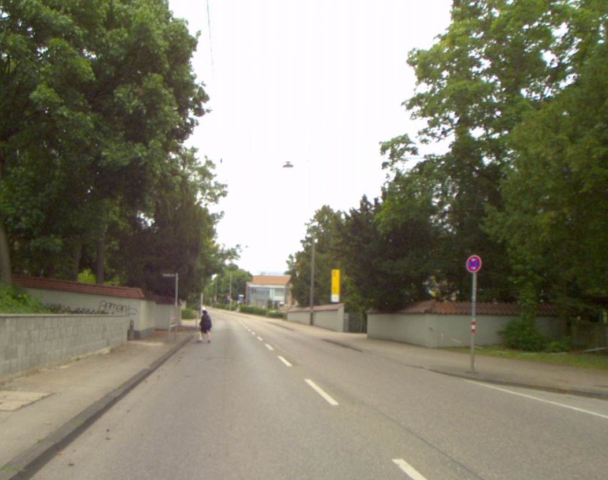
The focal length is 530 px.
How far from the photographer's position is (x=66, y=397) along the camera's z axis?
8246mm

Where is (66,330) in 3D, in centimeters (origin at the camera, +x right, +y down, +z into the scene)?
(-584, 216, 1193)

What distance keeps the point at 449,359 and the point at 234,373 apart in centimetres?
882

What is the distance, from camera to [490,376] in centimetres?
1389

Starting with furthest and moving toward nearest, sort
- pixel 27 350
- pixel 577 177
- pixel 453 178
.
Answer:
pixel 453 178
pixel 577 177
pixel 27 350

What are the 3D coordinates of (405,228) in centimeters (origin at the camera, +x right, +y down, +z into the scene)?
(426, -37, 2506)

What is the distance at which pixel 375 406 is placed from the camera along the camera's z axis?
859cm

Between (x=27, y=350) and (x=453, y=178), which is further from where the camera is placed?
(x=453, y=178)

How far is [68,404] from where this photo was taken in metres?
7.56

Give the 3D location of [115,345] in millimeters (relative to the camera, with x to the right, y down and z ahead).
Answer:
(-6763, 3711, 17580)

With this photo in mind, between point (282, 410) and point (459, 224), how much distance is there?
880 inches

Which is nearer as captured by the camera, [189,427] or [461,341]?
[189,427]

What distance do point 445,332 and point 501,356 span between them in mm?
3495

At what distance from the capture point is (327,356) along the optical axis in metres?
18.6

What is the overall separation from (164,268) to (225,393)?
1527 cm

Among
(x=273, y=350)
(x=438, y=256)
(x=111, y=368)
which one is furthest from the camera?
(x=438, y=256)

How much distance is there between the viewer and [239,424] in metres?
7.18

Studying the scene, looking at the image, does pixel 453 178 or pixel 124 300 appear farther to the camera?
pixel 453 178

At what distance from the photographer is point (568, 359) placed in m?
18.5

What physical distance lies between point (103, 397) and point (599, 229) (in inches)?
501

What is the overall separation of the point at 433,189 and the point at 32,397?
20.5 m

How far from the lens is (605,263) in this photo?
15.9 metres

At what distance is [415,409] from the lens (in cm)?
856
